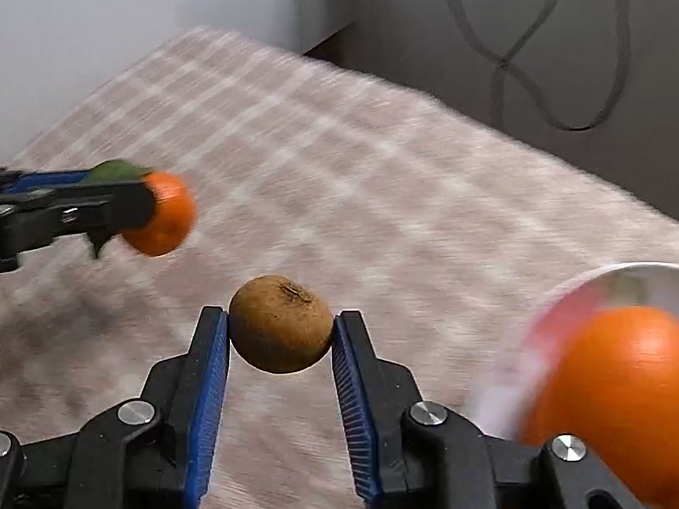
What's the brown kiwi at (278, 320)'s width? 2.6 centimetres
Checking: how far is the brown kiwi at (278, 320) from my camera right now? 11.2 centimetres
